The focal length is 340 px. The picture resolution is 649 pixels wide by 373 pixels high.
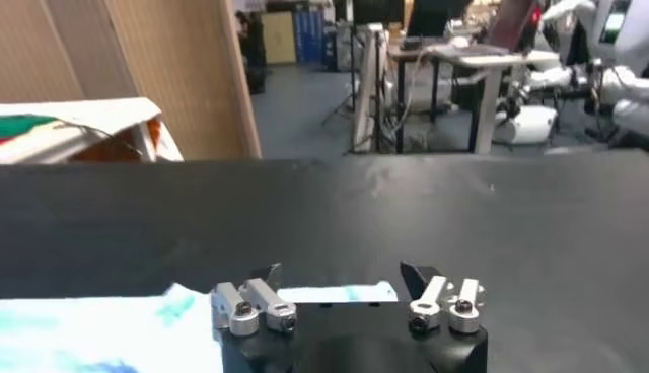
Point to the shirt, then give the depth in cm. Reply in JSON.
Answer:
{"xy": [325, 294], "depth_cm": 29.1}

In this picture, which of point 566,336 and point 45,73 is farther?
point 45,73

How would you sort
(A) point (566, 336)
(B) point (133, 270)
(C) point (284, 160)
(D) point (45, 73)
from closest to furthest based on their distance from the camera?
(A) point (566, 336) < (B) point (133, 270) < (C) point (284, 160) < (D) point (45, 73)

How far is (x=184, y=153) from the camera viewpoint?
1912 mm

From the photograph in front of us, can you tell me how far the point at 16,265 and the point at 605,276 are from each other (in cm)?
58.4

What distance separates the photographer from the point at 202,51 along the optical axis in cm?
174.1

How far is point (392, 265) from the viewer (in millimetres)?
317

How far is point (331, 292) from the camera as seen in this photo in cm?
29.3

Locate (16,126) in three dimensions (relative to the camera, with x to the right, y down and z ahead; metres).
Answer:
(-0.747, -0.160, 0.798)

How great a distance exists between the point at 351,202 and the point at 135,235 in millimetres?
262

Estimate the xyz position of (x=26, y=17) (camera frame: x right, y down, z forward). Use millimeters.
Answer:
(-1557, -907, 1726)

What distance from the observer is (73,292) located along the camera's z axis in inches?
12.52

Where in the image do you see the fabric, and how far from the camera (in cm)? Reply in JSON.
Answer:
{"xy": [101, 332], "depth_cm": 26.8}

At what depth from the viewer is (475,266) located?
0.31 metres

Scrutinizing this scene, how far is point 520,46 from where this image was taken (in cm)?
133.1

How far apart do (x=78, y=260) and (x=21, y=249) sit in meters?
0.09

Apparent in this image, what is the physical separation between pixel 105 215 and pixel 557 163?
2.045 feet

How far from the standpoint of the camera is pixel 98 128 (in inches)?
36.10

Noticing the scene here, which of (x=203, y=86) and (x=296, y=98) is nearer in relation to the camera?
(x=203, y=86)
